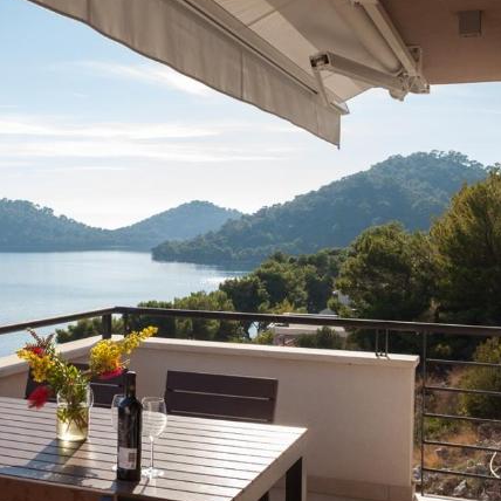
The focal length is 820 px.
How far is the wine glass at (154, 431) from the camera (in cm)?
251.2
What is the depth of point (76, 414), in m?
2.832
